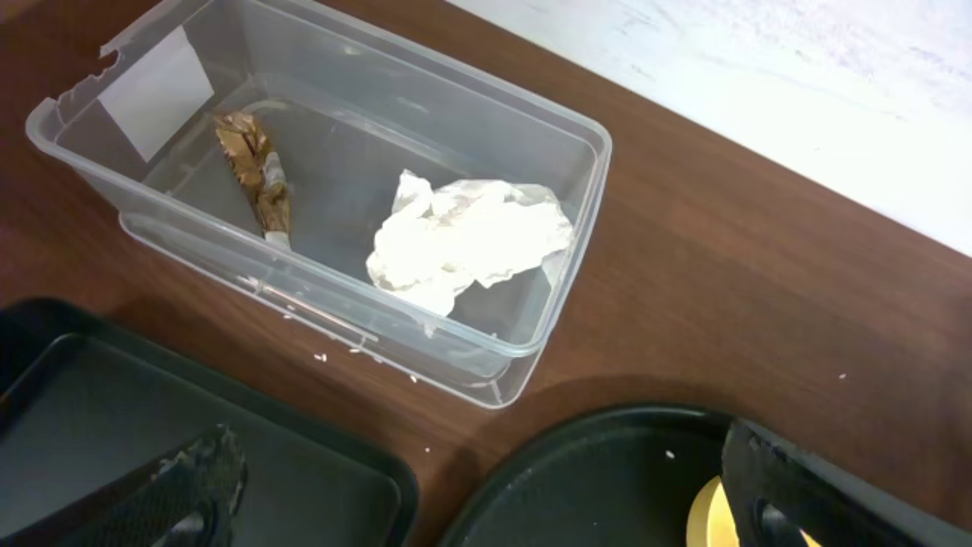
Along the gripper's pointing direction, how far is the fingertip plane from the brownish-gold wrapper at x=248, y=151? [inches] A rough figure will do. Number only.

13

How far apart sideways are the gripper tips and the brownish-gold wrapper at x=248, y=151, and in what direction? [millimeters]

188 left

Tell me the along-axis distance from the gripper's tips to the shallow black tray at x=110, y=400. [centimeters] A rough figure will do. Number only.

17

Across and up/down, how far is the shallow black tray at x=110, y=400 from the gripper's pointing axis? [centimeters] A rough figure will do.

24 left, 14 down

